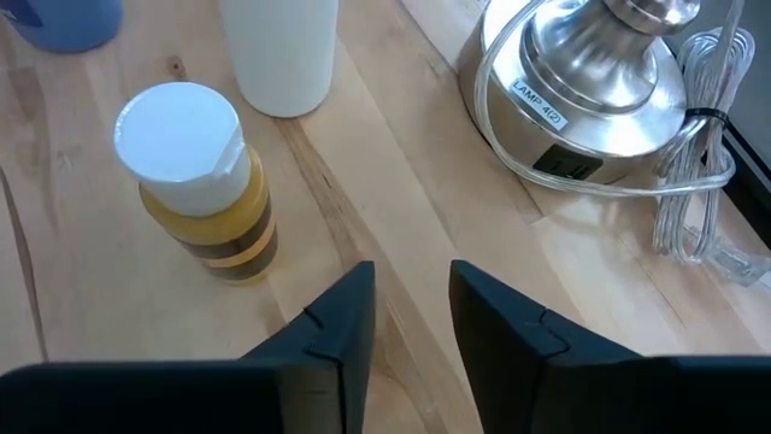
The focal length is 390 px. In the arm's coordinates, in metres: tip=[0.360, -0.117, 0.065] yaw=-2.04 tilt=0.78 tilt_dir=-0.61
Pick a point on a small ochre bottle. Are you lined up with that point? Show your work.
Small ochre bottle: at (183, 151)
Where the gripper would land if it went straight down: (384, 321)
Error right in the image ≈ -0.058 m
Error up in the image ≈ 0.020 m
Image right, in the arm's axes = (cos(yaw), sin(yaw)) = (cos(-2.04), sin(-2.04)) = (-0.452, -0.892)
Image up, in the arm's axes = (-sin(yaw), cos(yaw)) = (0.892, -0.452)
Move = error right × image right + error up × image up = -0.058 × (-0.452, -0.892) + 0.020 × (0.892, -0.452) = (0.044, 0.043) m
New position = tip + move = (0.360, -0.117) + (0.044, 0.043) = (0.404, -0.074) m
Length of the move = √(0.044² + 0.043²) = 0.062 m
Lined up (within 0.02 m)? 0.062 ≥ 0.02, so no
